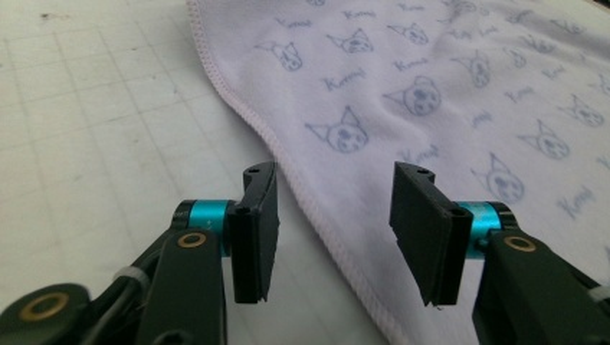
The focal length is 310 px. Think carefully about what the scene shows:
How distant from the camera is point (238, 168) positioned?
0.130 metres

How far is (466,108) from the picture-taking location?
0.177 m

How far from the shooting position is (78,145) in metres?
0.122

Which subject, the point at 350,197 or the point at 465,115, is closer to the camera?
the point at 350,197

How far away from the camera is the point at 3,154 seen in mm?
115

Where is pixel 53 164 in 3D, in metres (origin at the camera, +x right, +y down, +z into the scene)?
(-0.094, -0.003, 0.116)

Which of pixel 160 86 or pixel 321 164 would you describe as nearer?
pixel 321 164

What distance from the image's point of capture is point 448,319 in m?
0.091

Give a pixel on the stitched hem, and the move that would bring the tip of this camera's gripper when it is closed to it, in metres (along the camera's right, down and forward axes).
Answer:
[317, 209], offset (-0.006, 0.004, -0.013)

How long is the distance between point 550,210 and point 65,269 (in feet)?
0.626

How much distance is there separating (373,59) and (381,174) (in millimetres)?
87

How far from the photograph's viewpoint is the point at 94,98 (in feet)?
0.454

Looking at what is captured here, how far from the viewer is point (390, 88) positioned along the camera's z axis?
0.171 meters

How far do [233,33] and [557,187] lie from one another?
7.22 inches

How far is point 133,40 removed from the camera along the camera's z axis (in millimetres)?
167

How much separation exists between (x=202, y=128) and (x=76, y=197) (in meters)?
0.054

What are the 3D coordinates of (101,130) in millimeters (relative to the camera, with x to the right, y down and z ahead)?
(-85, -18, 129)

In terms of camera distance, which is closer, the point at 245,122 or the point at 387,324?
the point at 387,324
